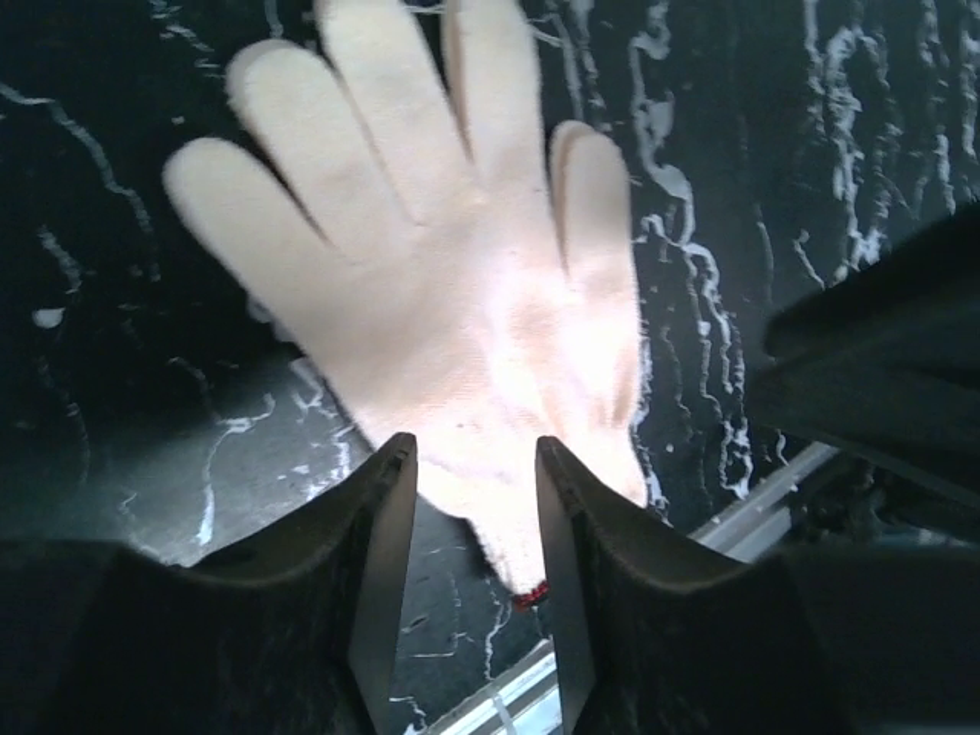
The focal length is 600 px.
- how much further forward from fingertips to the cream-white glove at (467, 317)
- 6.3 centimeters
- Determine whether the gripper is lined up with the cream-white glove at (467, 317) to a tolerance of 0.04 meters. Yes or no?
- yes
